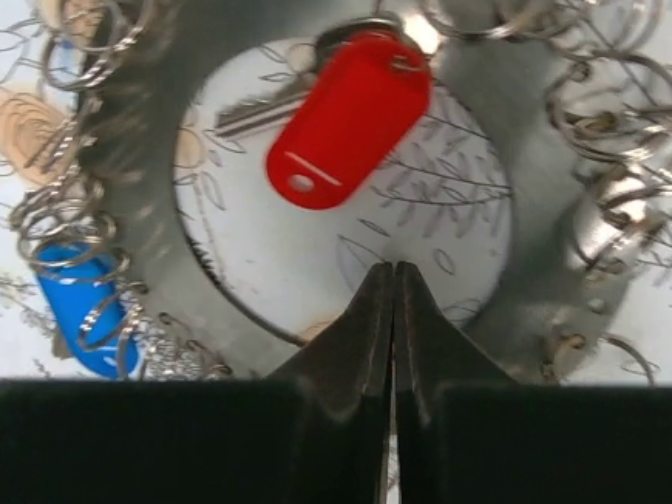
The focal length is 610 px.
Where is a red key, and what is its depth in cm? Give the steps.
Position in the image: (371, 95)
Endpoints: (313, 90), (385, 153)
Apparent span = sqrt((385 - 313)^2 + (153 - 90)^2) = 96 px
True span: about 2.1 cm
Distance from the camera = focal length * true span / apparent span = 610 * 2.1 / 96 = 13.3 cm
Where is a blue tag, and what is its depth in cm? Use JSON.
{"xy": [71, 300], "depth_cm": 18.1}
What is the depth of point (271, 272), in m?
0.162
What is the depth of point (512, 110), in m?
0.128
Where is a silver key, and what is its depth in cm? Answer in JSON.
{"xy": [257, 113], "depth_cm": 14.2}
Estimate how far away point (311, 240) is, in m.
0.154
